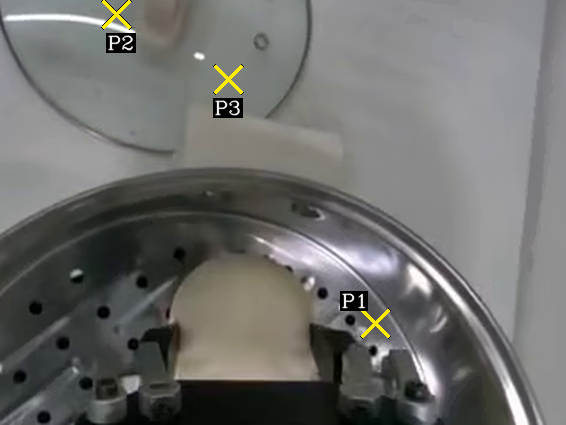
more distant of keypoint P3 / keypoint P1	Keypoint P3
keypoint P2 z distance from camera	16 inches
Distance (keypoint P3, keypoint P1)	10 inches
